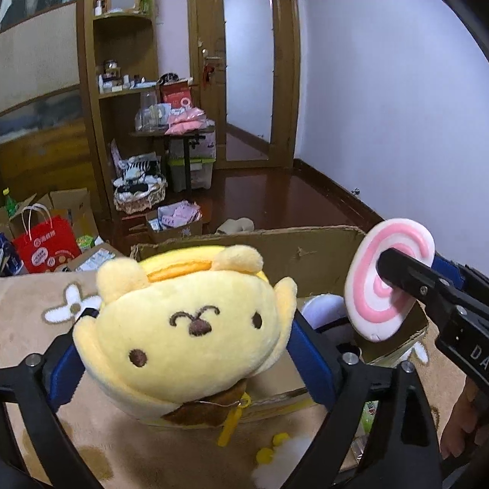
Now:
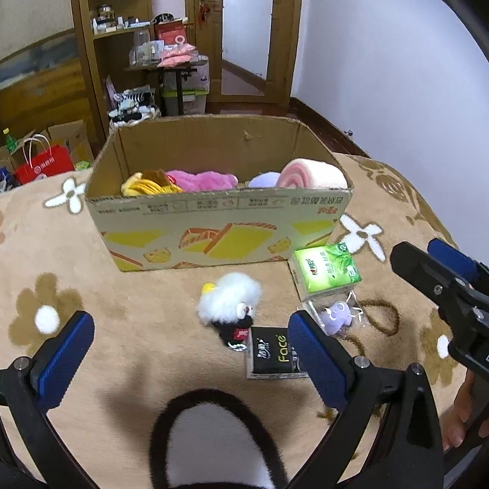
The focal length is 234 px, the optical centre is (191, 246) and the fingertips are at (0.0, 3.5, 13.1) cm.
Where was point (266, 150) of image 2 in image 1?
[318, 265]
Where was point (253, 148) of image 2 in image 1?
[304, 263]
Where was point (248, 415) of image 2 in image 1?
out of view
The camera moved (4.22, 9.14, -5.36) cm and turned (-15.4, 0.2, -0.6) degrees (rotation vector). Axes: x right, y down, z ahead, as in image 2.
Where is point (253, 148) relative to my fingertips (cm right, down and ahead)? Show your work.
Same point in image 1: (304, 263)
Lens distortion: too large to triangulate
Depth ≈ 28.8 cm
Right of the camera ≈ 8.4 cm
Down from the camera ≈ -13.1 cm
From the fingertips = (right, down, depth) - fingertips = (8.4, -13.1, 28.8) - (0.0, 3.5, 13.1) = (8.4, -16.6, 15.7) cm
Is that point where the fingertips would close? no
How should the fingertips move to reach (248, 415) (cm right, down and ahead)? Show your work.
Same point in image 1: out of view, so can't triangulate
Depth ≈ 16.4 cm
Right of the camera ≈ 5.1 cm
Down from the camera ≈ 15.2 cm
From the fingertips = (right, down, depth) - fingertips = (5.1, 15.2, 16.4) - (0.0, 3.5, 13.1) = (5.1, 11.7, 3.3) cm
Is that point where the fingertips would close? no
